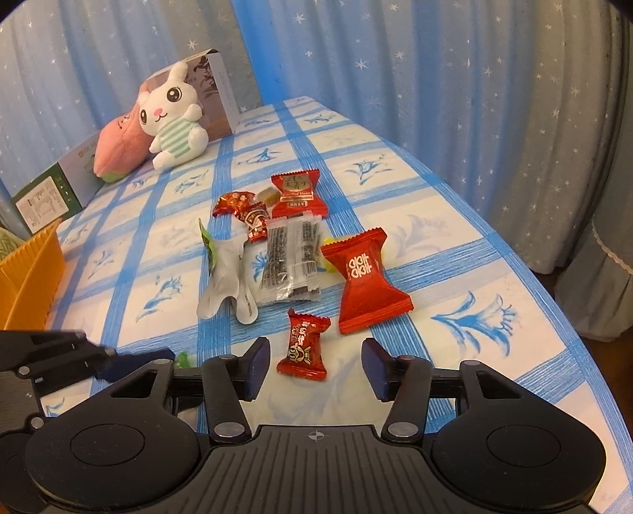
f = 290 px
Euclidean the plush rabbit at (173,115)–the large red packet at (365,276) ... 17.7 inches.
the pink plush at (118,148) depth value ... 18.7 inches.
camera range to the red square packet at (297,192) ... 10.7 inches.
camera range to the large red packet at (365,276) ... 7.1 inches.
